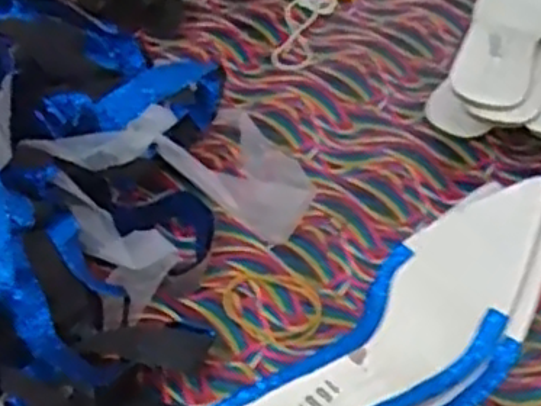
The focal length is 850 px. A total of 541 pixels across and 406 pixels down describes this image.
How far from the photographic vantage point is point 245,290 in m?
0.549

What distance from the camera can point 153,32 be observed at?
29.36 inches

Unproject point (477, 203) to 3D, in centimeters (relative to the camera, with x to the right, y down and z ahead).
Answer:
(12.1, 0.1, 51.4)

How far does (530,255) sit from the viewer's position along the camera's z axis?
0.495 m

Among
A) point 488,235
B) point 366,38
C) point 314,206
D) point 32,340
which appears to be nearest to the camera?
point 32,340

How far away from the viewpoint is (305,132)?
0.674 metres

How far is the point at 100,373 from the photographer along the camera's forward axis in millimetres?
467

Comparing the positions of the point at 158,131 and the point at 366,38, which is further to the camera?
the point at 366,38

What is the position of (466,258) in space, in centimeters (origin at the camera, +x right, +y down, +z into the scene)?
(11.2, 3.3, 50.4)

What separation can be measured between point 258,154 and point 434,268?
0.179m

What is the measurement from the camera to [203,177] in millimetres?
563

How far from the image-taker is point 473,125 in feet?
2.224

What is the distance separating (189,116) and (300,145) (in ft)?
0.295

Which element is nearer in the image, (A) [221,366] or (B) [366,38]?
(A) [221,366]

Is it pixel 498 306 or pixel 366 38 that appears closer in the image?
pixel 498 306

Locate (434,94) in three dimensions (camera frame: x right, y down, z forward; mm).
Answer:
(127, -84, 692)

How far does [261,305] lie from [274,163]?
128 mm

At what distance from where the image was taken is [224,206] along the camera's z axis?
22.57 inches

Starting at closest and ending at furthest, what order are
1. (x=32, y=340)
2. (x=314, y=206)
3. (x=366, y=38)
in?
(x=32, y=340)
(x=314, y=206)
(x=366, y=38)

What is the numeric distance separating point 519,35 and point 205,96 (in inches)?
10.16

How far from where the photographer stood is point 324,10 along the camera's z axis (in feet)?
2.588

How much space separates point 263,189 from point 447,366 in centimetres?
17.3

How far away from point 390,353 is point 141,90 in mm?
241
